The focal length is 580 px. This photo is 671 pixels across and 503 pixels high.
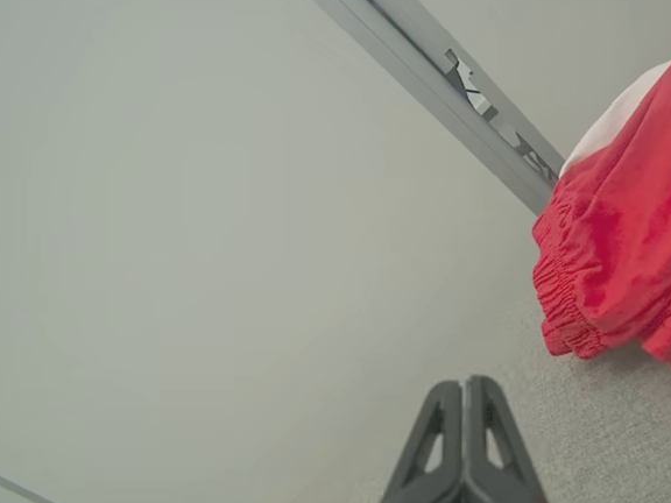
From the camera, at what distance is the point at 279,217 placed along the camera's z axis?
2.471 feet

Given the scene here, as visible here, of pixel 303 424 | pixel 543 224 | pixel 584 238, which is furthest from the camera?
pixel 303 424

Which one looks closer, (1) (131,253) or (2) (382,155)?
(2) (382,155)

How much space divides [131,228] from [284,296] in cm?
20.6

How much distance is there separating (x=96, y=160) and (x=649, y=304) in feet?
2.334

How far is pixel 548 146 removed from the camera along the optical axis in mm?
649

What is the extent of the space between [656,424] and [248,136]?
598 mm

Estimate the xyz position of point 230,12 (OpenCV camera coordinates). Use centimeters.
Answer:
(-10.4, -24.5, 67.4)

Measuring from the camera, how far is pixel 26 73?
29.66 inches

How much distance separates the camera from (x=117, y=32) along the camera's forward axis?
2.334 feet

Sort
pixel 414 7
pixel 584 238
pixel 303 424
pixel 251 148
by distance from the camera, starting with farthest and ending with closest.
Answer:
pixel 303 424
pixel 251 148
pixel 414 7
pixel 584 238

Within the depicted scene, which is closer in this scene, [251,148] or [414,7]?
[414,7]

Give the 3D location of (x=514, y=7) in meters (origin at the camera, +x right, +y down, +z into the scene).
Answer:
(0.183, -0.250, 0.605)

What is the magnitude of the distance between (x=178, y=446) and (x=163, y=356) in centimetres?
17.9

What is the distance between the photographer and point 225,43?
2.260 feet

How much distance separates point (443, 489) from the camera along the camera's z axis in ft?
0.241

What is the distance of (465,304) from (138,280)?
0.440 meters

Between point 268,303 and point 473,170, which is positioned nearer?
point 473,170

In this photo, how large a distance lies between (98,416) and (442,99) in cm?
72.2

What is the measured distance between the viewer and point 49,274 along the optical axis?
86.3 cm

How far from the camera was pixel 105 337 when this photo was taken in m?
0.891

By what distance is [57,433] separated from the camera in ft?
3.270

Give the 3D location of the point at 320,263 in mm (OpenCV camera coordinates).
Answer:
(-18, 17, 767)
